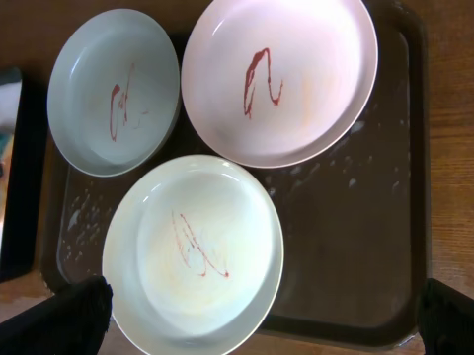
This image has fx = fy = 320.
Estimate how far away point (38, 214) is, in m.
0.400
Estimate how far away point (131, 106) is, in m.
0.367
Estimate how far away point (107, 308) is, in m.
0.095
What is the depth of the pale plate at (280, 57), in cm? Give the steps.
Real span ≈ 18.3 cm
Edge pixels: (182, 83), (373, 83)
Span in the image = 373 - 182 = 191 px
Depth = focal length · real span / span in the image = 320 · 18.3 / 191 = 30.7 cm
